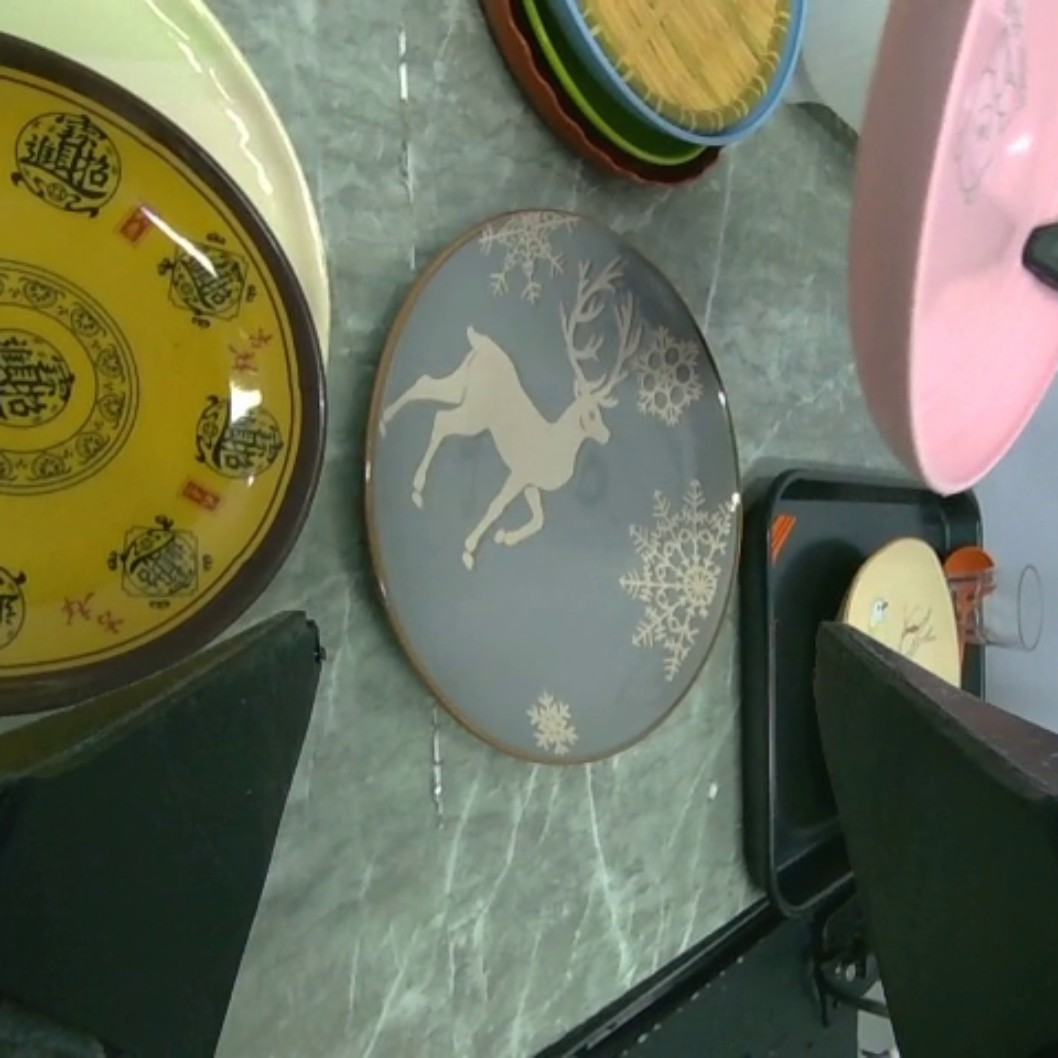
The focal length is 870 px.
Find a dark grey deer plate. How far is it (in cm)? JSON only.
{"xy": [554, 461], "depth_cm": 34.6}
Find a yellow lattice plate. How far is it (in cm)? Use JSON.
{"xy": [109, 384], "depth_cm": 21.8}
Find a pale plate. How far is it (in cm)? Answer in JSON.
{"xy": [1010, 111], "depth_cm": 24.2}
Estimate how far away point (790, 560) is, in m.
0.50
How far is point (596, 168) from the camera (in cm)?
37.4
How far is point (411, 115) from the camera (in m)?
0.31
